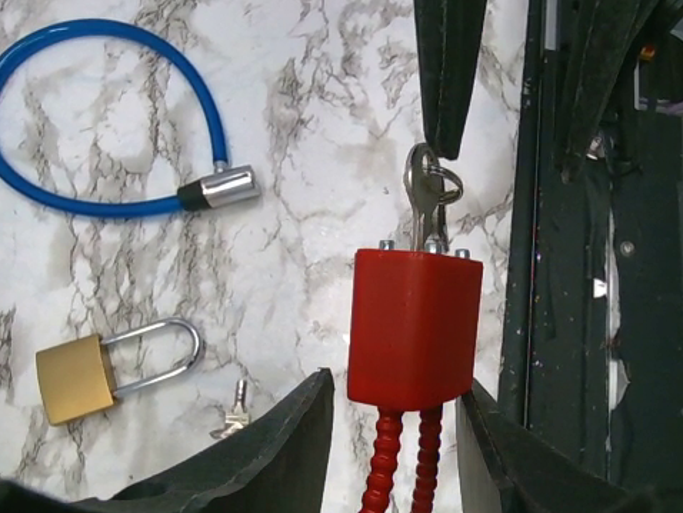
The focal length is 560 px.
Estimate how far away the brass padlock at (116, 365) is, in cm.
38.4
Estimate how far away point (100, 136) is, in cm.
46.8
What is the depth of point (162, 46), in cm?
48.7
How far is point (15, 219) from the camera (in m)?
0.44
